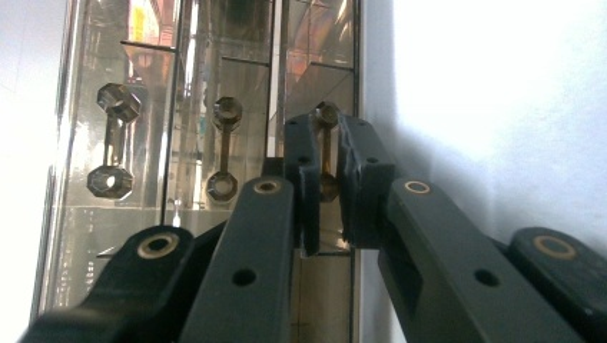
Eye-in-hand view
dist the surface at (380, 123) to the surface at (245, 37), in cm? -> 5.9 cm.
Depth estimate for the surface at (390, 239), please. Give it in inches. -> 3.0 in.
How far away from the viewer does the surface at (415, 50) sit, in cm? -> 9.5 cm.
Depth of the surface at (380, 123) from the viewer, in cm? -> 11.2 cm.
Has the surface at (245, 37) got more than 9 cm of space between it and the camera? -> Yes.
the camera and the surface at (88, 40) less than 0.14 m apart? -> Yes.
